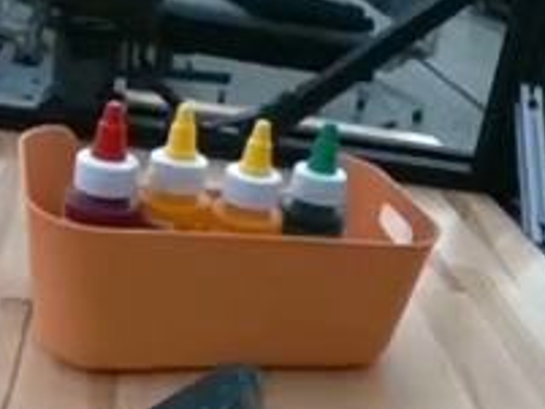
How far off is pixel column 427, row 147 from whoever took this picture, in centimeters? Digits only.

82.2

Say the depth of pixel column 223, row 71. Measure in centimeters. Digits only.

87.4

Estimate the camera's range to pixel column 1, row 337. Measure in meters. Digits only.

0.467

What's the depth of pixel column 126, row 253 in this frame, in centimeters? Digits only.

41.3

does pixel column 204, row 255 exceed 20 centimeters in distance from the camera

Yes

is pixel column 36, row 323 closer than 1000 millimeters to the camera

Yes

